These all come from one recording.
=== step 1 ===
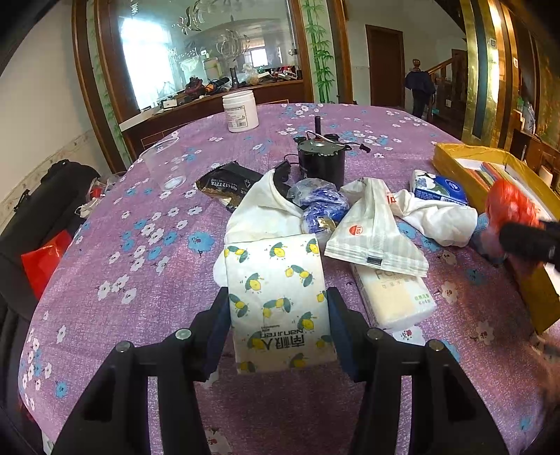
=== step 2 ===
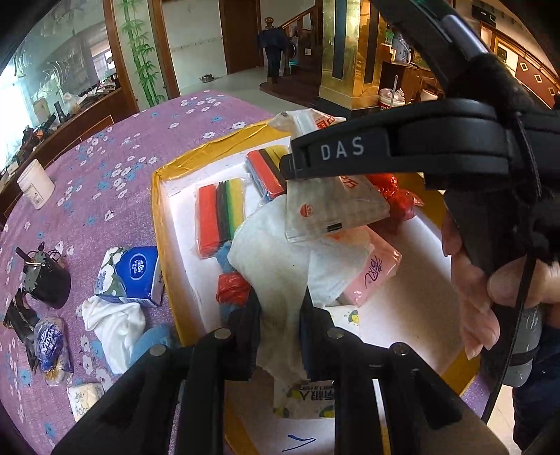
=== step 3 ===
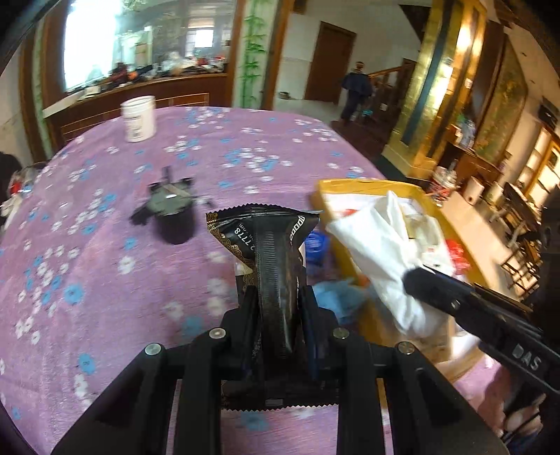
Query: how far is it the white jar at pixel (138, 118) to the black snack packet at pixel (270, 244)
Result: 50.9 cm
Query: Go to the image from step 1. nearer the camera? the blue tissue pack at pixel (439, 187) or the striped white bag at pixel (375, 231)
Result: the striped white bag
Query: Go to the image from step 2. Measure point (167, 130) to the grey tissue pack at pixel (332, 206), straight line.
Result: 41.9 cm
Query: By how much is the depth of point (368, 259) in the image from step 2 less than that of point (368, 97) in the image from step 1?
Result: 362.0 cm
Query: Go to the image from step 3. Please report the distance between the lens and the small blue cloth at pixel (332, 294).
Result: 19.0 cm
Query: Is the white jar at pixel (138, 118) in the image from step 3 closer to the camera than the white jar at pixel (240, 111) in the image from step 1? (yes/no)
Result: yes
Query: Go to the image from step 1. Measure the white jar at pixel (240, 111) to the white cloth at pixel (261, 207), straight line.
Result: 41.1 cm
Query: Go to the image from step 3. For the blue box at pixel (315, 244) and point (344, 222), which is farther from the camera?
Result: the blue box at pixel (315, 244)
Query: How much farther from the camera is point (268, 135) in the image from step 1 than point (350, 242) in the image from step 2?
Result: 31.9 cm
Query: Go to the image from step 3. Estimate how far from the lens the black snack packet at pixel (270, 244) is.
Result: 11.9 cm
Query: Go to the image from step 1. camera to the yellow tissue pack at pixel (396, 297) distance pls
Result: 12.2 cm
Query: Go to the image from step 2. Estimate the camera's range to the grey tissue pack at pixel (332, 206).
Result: 12.3 cm
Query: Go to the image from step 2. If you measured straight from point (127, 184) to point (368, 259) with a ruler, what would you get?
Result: 34.3 cm
